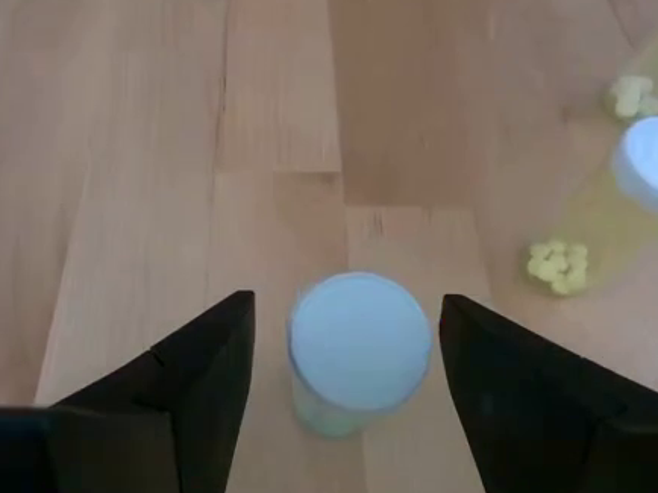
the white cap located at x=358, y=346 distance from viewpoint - 3 inches
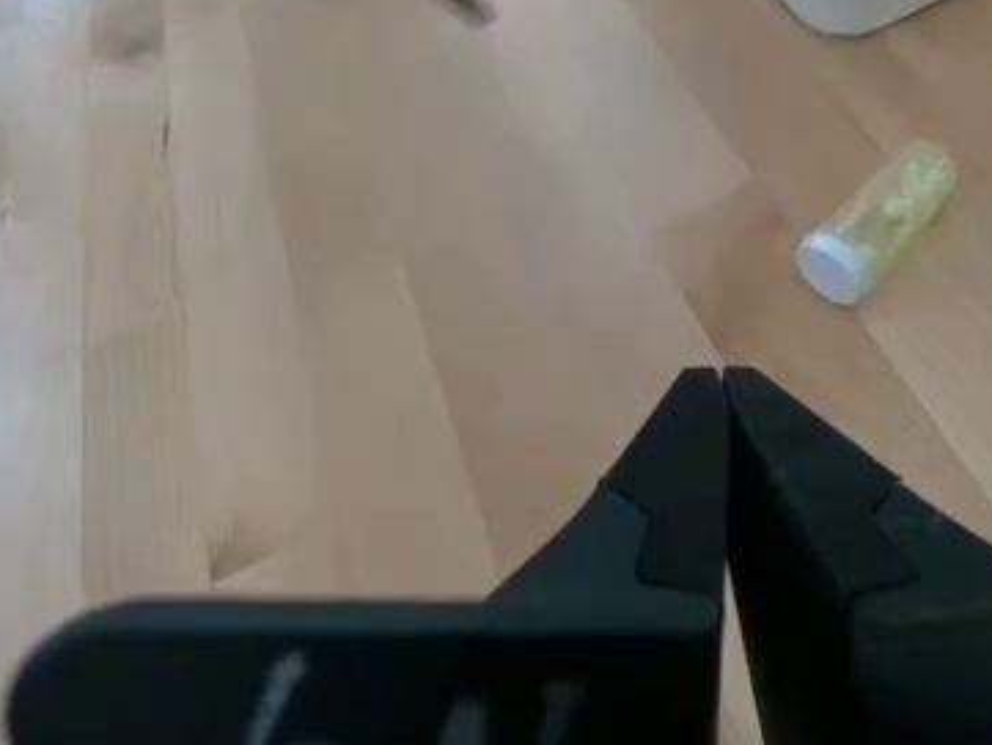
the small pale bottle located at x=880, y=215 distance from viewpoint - 12 inches
